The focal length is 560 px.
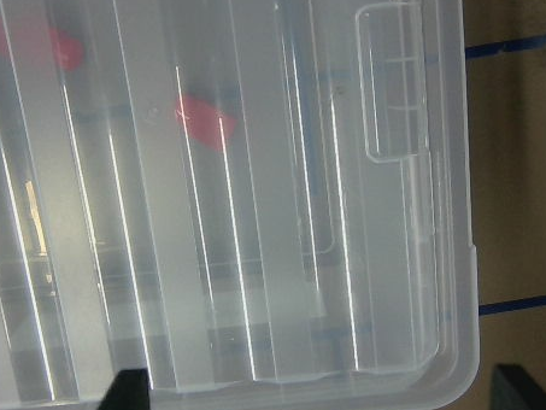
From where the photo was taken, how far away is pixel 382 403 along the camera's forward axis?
375 mm

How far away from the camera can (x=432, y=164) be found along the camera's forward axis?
1.085 feet

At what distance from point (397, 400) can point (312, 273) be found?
100 millimetres

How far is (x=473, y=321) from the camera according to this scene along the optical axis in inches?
13.42

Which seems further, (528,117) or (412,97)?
(528,117)

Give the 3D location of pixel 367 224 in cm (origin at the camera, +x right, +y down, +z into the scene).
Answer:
(6.2, 1.3, 36.6)

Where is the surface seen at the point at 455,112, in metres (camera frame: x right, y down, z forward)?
(0.103, -0.052, 0.312)

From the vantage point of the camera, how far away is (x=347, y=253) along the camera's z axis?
1.229 ft

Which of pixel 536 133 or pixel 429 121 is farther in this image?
pixel 536 133

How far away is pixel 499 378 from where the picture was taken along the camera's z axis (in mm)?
140

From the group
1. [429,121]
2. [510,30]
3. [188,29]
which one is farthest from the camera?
[510,30]

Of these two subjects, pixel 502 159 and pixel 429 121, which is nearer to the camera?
pixel 429 121

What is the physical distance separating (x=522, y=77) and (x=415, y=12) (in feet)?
0.702

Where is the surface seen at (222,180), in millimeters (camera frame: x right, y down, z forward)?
(-33, -16, 369)

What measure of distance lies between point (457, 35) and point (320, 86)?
0.089m

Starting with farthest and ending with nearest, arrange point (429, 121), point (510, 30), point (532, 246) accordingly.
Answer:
point (532, 246) → point (510, 30) → point (429, 121)

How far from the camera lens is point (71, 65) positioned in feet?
1.152

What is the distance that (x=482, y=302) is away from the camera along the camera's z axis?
0.532 metres

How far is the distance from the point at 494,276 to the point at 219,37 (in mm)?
346

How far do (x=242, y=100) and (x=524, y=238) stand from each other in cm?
31.4

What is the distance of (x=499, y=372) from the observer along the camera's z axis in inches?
5.56

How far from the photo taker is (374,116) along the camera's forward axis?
13.52 inches

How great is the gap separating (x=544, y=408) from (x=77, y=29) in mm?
327
